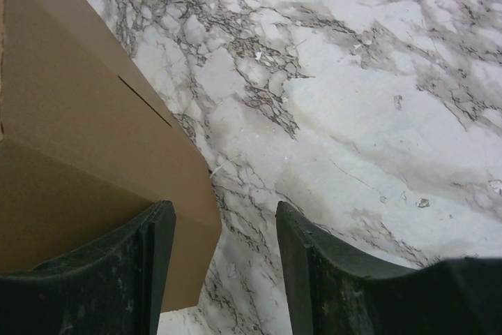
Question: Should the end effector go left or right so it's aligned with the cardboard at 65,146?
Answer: left

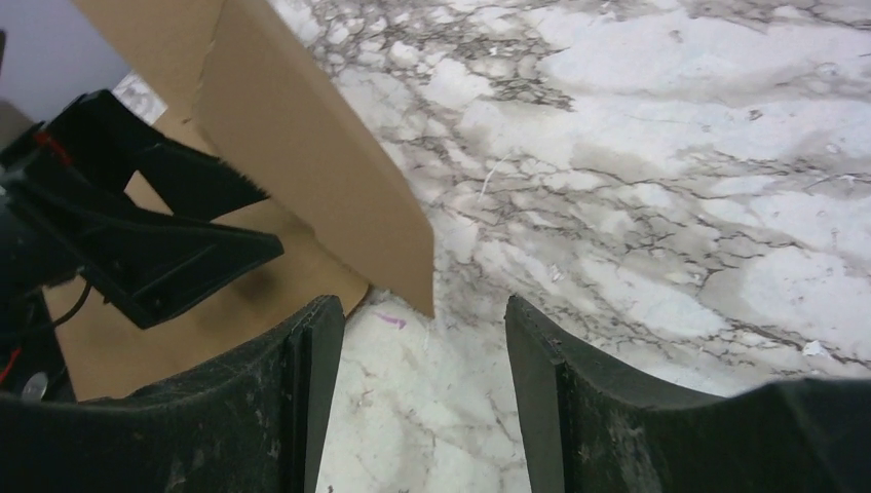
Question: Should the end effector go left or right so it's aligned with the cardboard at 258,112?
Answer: left

